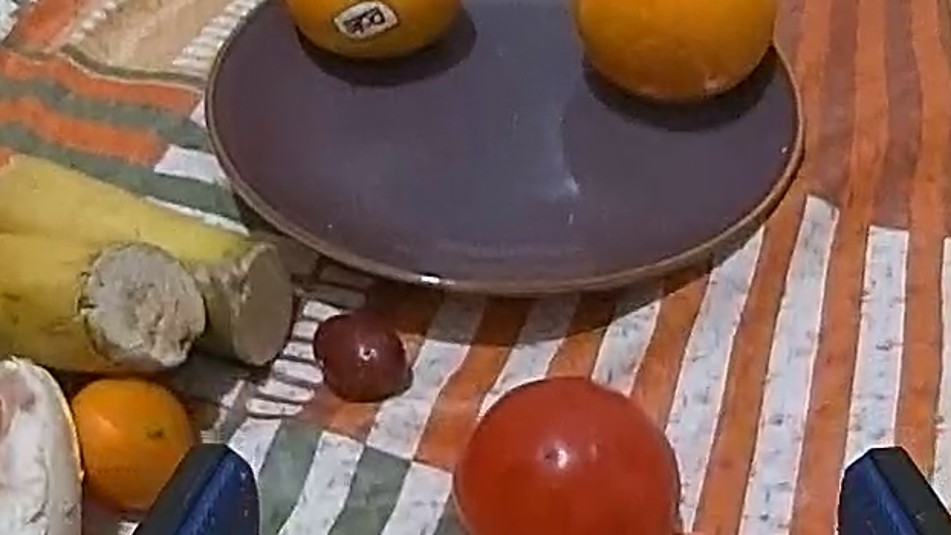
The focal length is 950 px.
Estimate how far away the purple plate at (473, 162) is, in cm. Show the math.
Real span ≈ 19.1 cm
Edge pixels: (207, 114), (798, 114)
Apparent span = 798 − 207 = 591 px
Distance = focal length × real span / apparent span = 950 × 19.1 / 591 = 30.7 cm
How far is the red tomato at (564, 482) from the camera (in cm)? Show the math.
Real span ≈ 4.8 cm
Edge pixels: (460, 461), (677, 505)
Apparent span = √((677 − 460)² + (505 − 461)²) = 221 px
Distance = focal length × real span / apparent span = 950 × 4.8 / 221 = 20.6 cm
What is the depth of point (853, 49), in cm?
34.2
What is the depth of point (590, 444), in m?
0.20
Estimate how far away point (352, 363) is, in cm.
23.6
